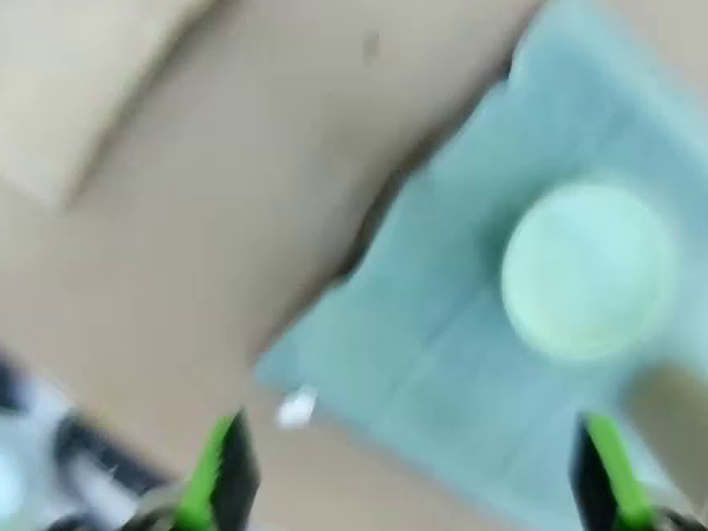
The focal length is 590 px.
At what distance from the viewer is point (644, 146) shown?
35.5 cm

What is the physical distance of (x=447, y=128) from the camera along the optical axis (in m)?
0.371

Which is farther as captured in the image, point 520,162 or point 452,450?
point 452,450

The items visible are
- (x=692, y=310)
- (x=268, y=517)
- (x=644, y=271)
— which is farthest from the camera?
(x=268, y=517)

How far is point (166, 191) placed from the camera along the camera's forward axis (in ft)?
1.256

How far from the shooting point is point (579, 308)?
14.01 inches

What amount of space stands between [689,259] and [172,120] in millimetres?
378

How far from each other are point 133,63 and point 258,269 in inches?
6.39

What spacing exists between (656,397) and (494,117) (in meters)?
0.226

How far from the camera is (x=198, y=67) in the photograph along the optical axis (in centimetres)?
36.2

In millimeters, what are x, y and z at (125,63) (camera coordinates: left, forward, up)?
(152, 352, 131)

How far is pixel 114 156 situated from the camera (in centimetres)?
37.7

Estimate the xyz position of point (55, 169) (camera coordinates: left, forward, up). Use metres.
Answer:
(0.209, 0.371, 0.066)

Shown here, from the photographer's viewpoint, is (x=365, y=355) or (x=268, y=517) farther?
(x=268, y=517)

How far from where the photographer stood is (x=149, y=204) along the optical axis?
38.5 centimetres

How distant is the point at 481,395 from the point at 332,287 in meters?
0.135

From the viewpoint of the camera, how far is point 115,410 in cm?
42.6

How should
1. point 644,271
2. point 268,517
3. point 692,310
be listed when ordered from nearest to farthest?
1. point 644,271
2. point 692,310
3. point 268,517

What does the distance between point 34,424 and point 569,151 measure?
2.018ft

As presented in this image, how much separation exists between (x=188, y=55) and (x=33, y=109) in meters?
0.118

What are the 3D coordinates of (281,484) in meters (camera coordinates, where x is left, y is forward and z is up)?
(0.060, 0.442, -0.173)

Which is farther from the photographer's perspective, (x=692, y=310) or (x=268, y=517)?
(x=268, y=517)

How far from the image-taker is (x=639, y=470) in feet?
1.409
